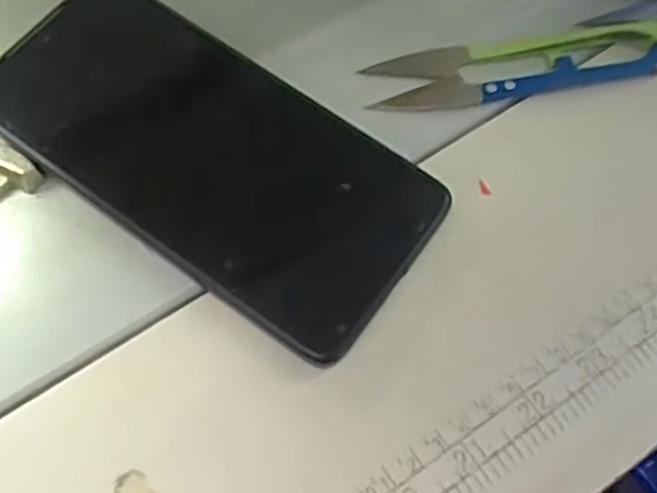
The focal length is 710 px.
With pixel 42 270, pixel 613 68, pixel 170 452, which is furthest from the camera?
pixel 613 68

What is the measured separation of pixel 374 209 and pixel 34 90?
0.418ft

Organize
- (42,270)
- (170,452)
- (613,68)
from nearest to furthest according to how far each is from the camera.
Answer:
(170,452) → (42,270) → (613,68)

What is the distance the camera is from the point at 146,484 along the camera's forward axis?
0.705ft

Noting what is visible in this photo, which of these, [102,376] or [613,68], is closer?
[102,376]

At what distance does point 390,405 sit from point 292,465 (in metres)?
0.037

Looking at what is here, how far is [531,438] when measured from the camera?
0.737ft

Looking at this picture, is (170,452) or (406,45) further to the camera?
(406,45)

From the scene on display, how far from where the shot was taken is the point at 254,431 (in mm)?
221

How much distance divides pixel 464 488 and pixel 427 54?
15.9 centimetres

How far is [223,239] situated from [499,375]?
101 millimetres

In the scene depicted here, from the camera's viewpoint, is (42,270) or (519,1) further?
(519,1)

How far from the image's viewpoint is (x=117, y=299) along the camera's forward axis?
0.786 ft

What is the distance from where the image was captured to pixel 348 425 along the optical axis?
22.4cm

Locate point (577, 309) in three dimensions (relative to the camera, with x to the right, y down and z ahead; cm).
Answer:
(8.4, 2.1, 24.4)

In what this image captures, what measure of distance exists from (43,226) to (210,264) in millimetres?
65

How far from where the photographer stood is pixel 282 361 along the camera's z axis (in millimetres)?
229

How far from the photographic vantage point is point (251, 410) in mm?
223

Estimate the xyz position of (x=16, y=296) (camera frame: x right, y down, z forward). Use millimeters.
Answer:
(-107, 17, 242)

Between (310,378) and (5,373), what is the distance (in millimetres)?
100

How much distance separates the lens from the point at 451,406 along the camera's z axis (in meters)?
0.229

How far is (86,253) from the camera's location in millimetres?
245

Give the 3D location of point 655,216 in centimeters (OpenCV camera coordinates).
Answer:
(11.9, -1.1, 26.4)
